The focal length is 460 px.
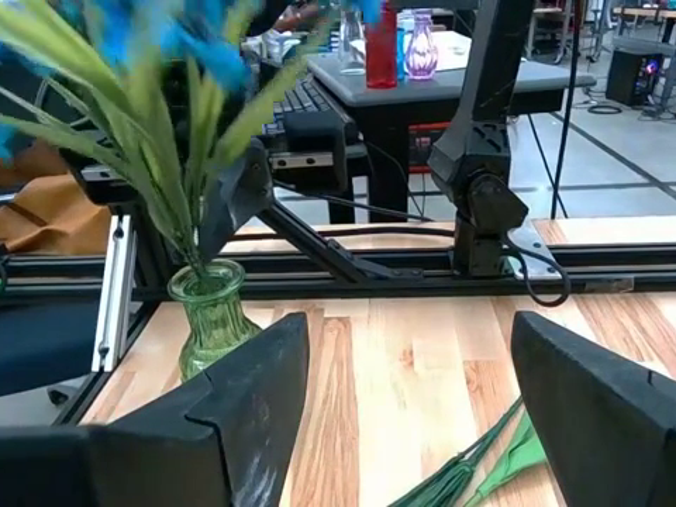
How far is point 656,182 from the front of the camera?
2900 mm

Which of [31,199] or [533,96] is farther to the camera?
[31,199]

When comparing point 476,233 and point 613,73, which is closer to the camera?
point 476,233

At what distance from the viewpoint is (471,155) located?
1.362 feet

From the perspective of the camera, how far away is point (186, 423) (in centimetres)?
6.0

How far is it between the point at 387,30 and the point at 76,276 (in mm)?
573

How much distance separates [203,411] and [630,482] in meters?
0.061

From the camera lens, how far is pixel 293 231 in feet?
1.561

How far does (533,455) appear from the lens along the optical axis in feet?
0.994

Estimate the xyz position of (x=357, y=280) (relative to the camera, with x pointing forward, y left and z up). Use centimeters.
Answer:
(50.1, -2.2, -3.0)

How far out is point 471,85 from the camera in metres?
0.415

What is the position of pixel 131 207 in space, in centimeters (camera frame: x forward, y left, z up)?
(47.5, 20.8, 4.6)

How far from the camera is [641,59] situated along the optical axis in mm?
4348

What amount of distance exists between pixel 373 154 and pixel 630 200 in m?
2.601

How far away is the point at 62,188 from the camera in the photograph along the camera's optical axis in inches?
43.82

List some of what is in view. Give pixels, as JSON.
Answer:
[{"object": "green glass vase", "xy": [216, 323]}]

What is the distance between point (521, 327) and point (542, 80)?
82.8 centimetres

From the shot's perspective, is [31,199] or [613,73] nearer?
[31,199]
